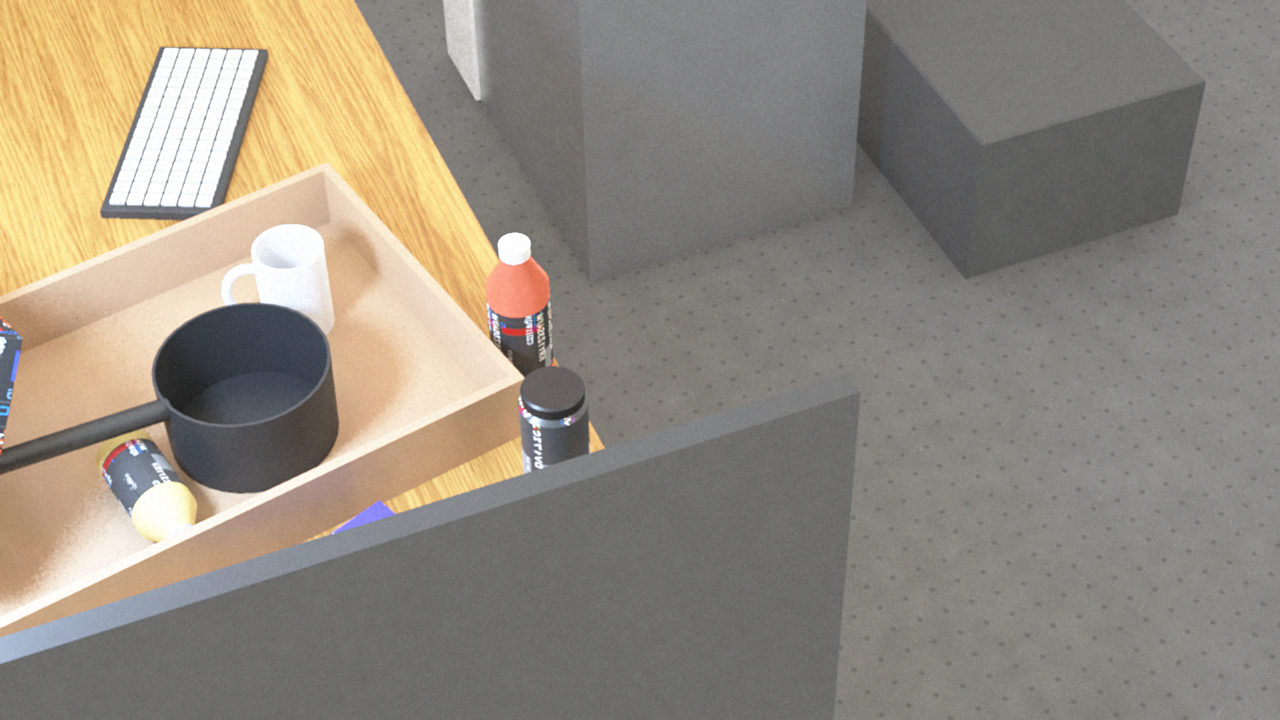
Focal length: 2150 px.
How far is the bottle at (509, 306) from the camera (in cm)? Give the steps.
Real size ≈ 6.0 cm
Endpoints: (487, 308), (549, 303)
Apparent size = √((549 - 487)² + (308 - 303)²) = 62 px
Distance = focal length · real size / apparent size = 2150 · 6.0 / 62 = 208.1 cm
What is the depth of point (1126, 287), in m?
3.325
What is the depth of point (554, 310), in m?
3.305
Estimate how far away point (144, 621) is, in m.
1.308
